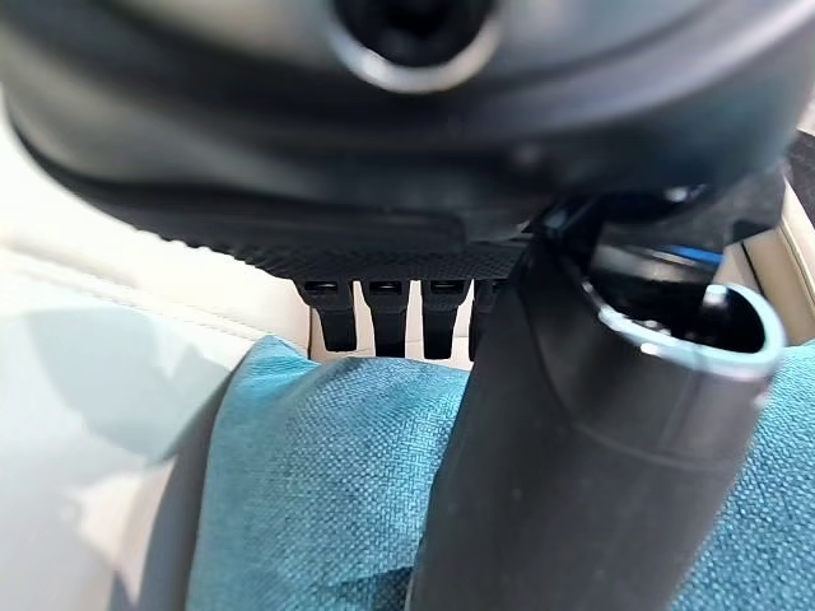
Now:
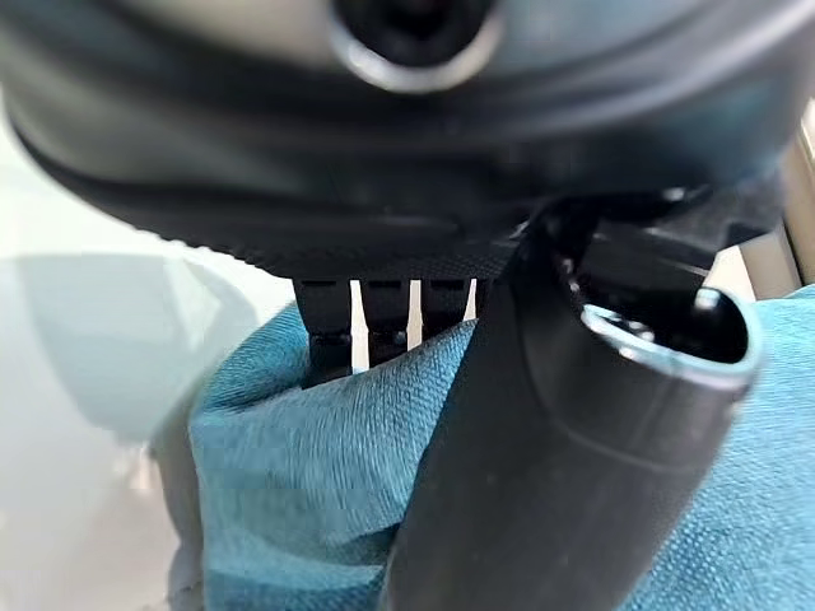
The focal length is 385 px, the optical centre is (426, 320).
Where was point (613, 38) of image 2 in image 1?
on the gripper
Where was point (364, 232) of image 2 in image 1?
on the gripper
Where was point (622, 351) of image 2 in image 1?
moved
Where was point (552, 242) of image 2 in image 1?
on the gripper
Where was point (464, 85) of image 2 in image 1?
on the gripper
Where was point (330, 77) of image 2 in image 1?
on the gripper
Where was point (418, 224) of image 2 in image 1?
on the gripper
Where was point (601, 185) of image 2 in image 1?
on the gripper
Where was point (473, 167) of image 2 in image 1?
on the gripper
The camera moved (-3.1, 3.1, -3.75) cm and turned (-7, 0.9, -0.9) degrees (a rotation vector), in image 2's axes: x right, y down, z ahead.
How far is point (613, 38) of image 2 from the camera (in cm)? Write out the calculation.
Same point in image 1: it moves with the camera, so can't triangulate
Depth ≈ 4.4 cm
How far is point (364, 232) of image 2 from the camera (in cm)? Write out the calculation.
Same point in image 1: it moves with the camera, so can't triangulate
Depth ≈ 6.8 cm
